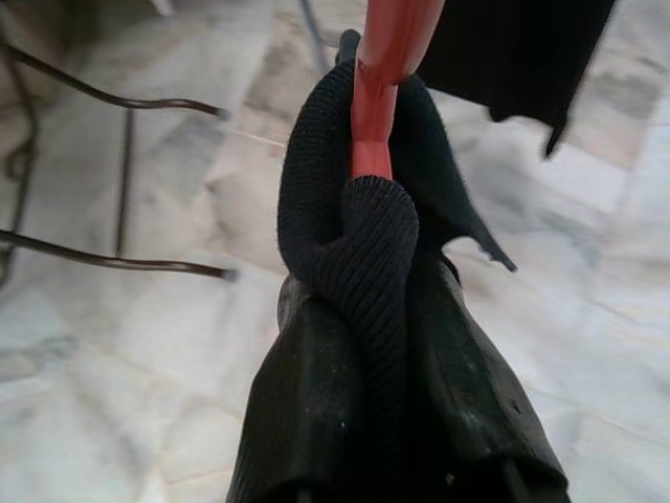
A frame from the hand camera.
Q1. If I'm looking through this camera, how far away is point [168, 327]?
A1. 88.9 centimetres

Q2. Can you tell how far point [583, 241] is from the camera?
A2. 83.9 centimetres

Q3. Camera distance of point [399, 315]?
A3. 6.3 centimetres

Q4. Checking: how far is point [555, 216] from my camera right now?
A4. 86.4 centimetres

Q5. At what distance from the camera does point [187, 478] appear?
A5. 78.1 centimetres

